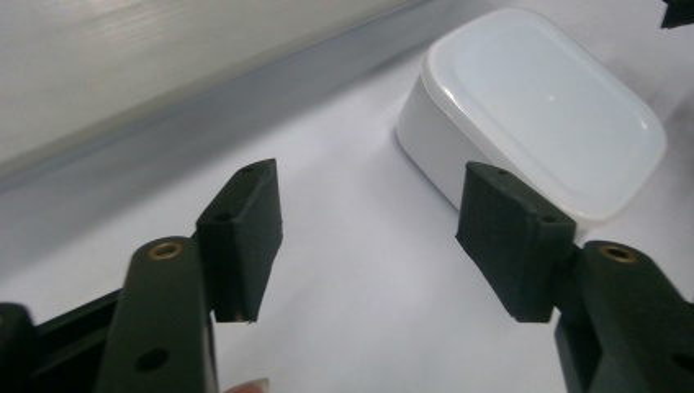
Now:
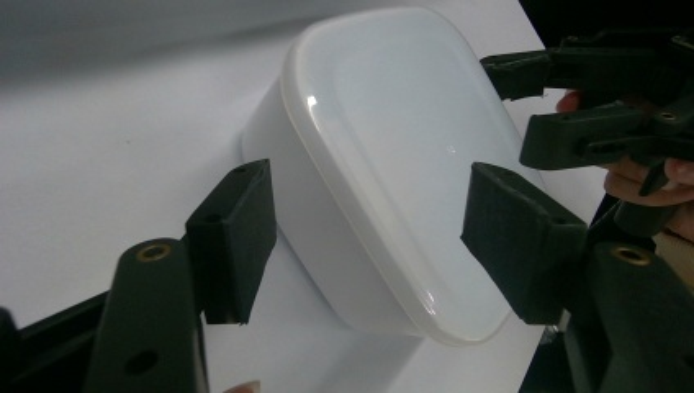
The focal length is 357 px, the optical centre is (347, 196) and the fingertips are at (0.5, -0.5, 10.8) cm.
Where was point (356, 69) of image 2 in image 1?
[469, 61]
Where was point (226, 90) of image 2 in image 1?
[378, 104]
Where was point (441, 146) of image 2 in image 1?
[544, 97]
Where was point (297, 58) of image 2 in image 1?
[432, 62]
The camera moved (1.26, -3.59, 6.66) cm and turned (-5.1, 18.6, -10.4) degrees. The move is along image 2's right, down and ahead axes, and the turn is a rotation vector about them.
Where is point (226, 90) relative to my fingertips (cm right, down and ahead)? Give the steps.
Match in image 1: (378, 104)
Lens distortion: small
Corrected for the turn = (378, 104) rotated by (5.1, -18.6, 10.4) degrees = (280, 64)
Disparity in x = 280 - 226 = 54 px
Pixels from centre = 280 - 347 = -67 px
Depth = (focal length * move right - pixels from centre * move ahead) / disparity = (357 * 1.26 - (-67) * 6.66) / 54 = (449.82 - (-446.22)) / 54 = 896.04 / 54 = 16.6 cm
Right of the camera = (x - centre x) * depth / focal length = (226 - 347) * 16.6 / 357 = -5.6 cm
Down from the camera = (y - centre y) * depth / focal length = (90 - 196) * 16.6 / 357 = -4.9 cm
From the fingertips = (right, down, depth) - fingertips = (-5.6, -4.9, 16.6) - (0.5, -0.5, 10.8) = (-6.1, -4.4, 5.8) cm
Between the fingers? no
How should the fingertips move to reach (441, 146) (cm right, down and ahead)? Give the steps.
Match in image 1: (544, 97)
Lens distortion: small
Corrected for the turn = (544, 97) rotated by (5.1, -18.6, 10.4) degrees = (430, 100)
Disparity in y = 100 - 146 = -46 px
Pixels from centre = 100 - 196 = -96 px
Depth = (focal length * move down - pixels from centre * move ahead) / disparity = (357 * (-3.59) - (-96) * 6.66) / (-46) = (-1281.63 - (-639.36)) / (-46) = -642.27 / (-46) = 14.0 cm
Right of the camera = (x - centre x) * depth / focal length = (441 - 347) * 14.0 / 357 = 3.7 cm
Down from the camera = (y - centre y) * depth / focal length = (146 - 196) * 14.0 / 357 = -2.0 cm
From the fingertips = (right, down, depth) - fingertips = (3.7, -2.0, 14.0) - (0.5, -0.5, 10.8) = (3.2, -1.5, 3.2) cm
Between the fingers? no
